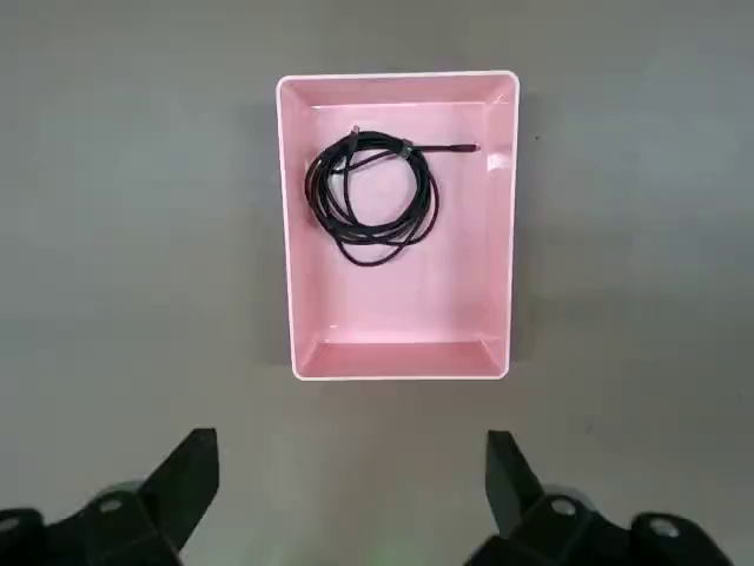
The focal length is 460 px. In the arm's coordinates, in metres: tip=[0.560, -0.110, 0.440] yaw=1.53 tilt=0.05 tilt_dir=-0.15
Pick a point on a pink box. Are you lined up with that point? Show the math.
Pink box: pixel (425, 315)
Spot straight below the gripper: (380, 267)
Gap right in the image ≈ 0.060 m
Gap up in the image ≈ -0.063 m
Image right, in the arm's axes = (cos(yaw), sin(yaw)) = (cos(1.53), sin(1.53)) = (0.041, 0.999)
Image up, in the arm's axes = (-sin(yaw), cos(yaw)) = (-0.999, 0.041)
Move = gap right × image right + gap up × image up = 0.060 × (0.041, 0.999) + (-0.063) × (-0.999, 0.041) = (0.065, 0.057) m
New position = tip + move = (0.560, -0.110) + (0.065, 0.057) = (0.625, -0.053) m
Length of the move = √(0.065² + 0.057²) = 0.086 m
Lined up (within 0.02 m)? 0.086 ≥ 0.02, so no
